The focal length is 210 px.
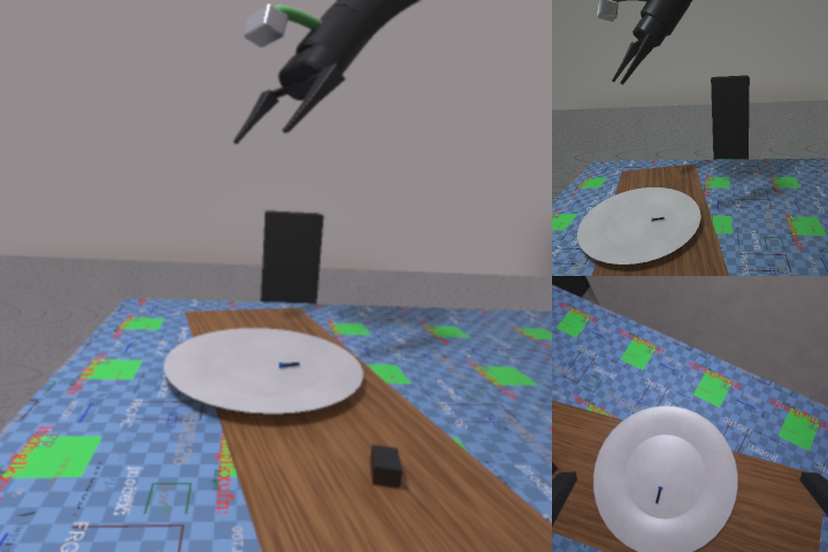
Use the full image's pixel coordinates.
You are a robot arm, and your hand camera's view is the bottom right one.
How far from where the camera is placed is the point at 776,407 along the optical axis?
410 mm

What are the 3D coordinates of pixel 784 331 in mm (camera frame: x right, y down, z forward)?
(274, -240, 649)

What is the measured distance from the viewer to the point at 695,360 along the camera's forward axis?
431 mm

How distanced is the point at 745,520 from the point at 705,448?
13.1 centimetres

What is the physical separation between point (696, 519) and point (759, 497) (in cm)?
11.2

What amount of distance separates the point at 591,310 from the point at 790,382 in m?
0.734

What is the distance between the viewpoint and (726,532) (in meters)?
0.352

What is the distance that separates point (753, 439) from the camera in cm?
39.3

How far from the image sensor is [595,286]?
2.851 feet

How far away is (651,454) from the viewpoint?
37.6cm

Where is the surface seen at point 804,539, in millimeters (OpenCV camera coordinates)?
(178, 196, 354)

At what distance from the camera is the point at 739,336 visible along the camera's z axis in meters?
0.752

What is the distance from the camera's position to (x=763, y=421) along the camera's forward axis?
0.402 metres

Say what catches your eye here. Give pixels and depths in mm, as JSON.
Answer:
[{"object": "plate", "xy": [672, 465], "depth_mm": 372}, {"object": "bolt", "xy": [658, 493], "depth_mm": 353}]

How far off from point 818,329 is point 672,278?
438mm
